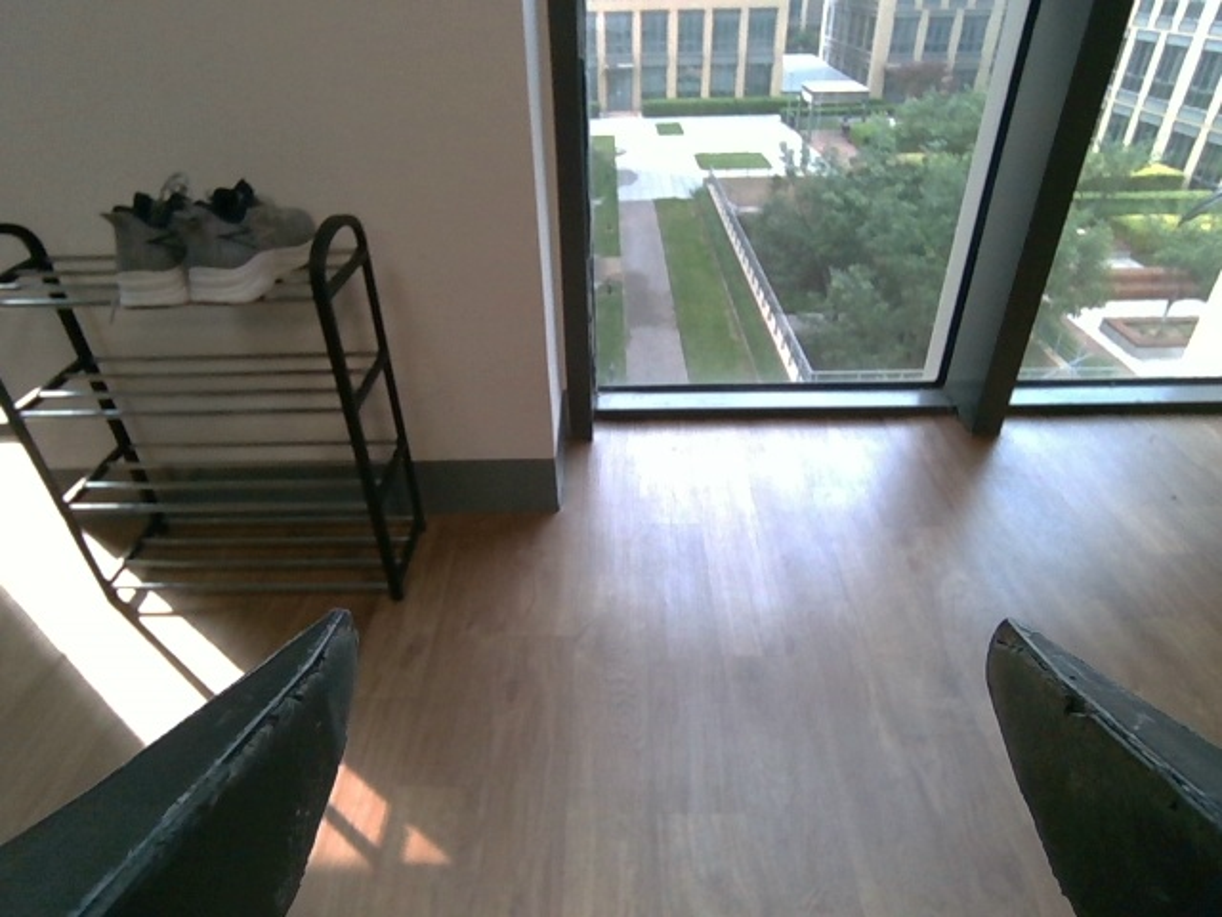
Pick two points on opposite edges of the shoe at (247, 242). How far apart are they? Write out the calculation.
True size ≈ 13.7 cm
Edges: (236, 186), (259, 296)
Size in pixels = √((259 − 236)² + (296 − 186)²) = 112 px
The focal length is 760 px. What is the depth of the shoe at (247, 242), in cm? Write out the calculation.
Depth = focal length × true size / size in pixels = 760 × 13.7 / 112 = 93.0 cm
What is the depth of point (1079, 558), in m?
1.26
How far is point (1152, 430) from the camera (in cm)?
157.2
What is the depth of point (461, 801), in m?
0.89
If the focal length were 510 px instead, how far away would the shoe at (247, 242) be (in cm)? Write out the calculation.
Depth = focal length × true size / size in pixels = 510 × 13.7 / 112 = 62.4 cm
